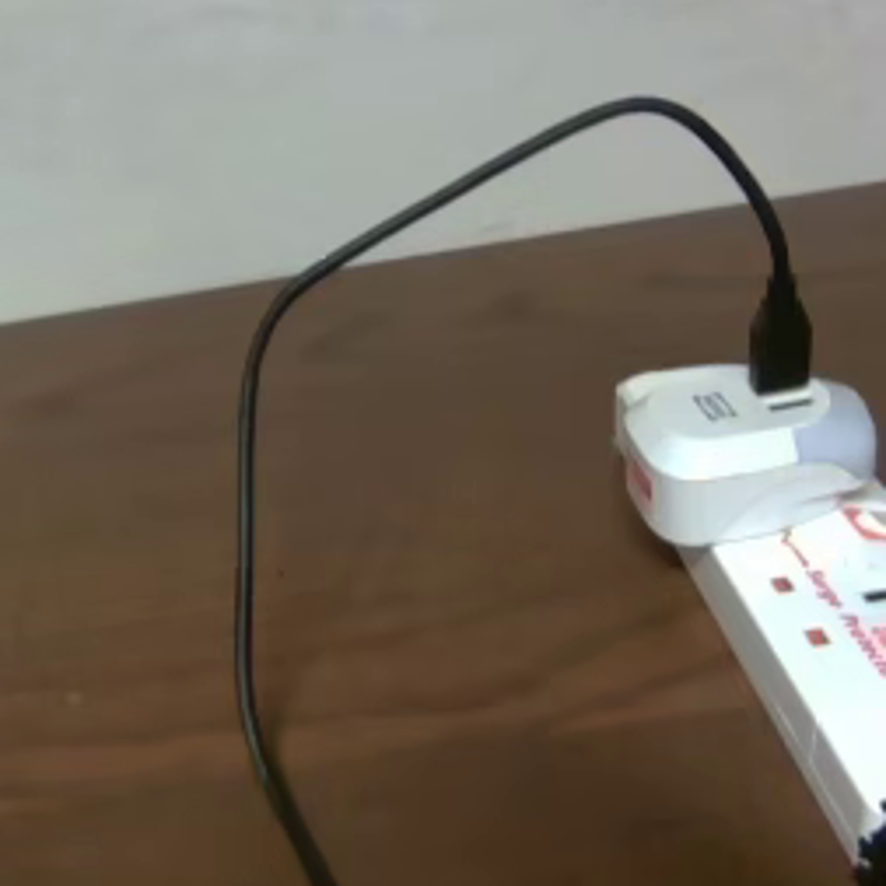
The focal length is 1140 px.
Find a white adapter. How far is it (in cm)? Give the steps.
Pixel: (740, 460)
Opposite edges: (628, 466), (874, 431)
Span in the image = √((874 - 628)² + (466 - 431)²) = 248 px
Real span ≈ 7.6 cm
Depth = focal length · real span / span in the image = 1140 · 7.6 / 248 = 34.9 cm
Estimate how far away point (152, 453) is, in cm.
48.6
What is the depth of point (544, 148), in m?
0.596
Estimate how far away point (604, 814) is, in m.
0.294
